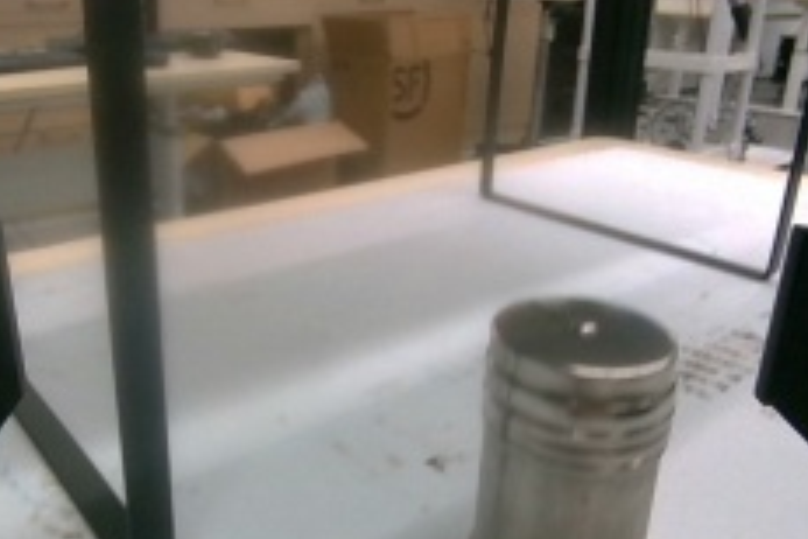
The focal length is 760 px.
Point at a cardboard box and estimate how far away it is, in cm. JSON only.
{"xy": [417, 85], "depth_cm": 281.2}
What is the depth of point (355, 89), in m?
2.764
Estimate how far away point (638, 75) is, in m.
1.548
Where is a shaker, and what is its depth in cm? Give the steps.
Pixel: (564, 470)
Opposite edges: (479, 462), (656, 480)
Apparent span = sqrt((656 - 479)**2 + (480 - 462)**2) = 178 px
Actual span ~ 3.8 cm
Depth = focal length * actual span / apparent span = 760 * 3.8 / 178 = 16.2 cm
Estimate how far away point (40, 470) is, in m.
0.248
